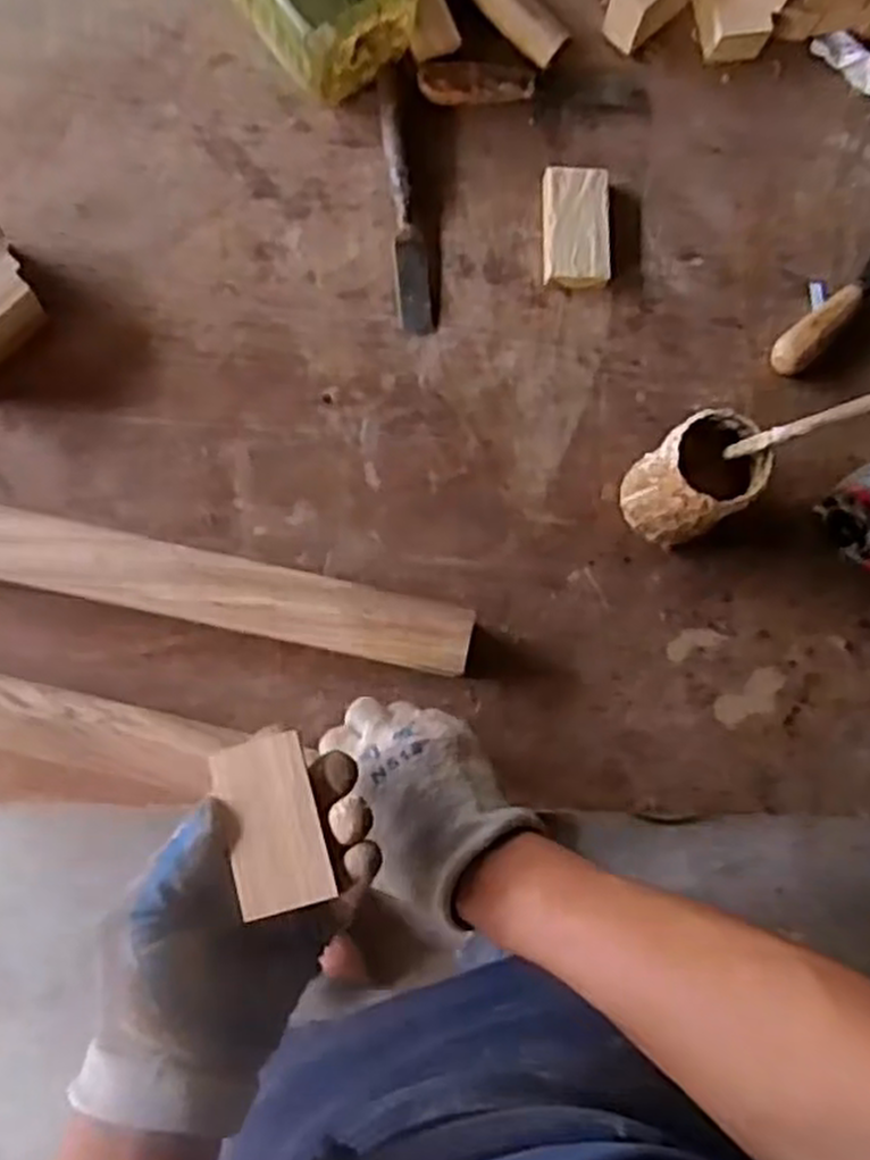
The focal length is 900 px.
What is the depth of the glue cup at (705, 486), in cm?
60.4
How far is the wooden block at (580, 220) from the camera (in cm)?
64.9
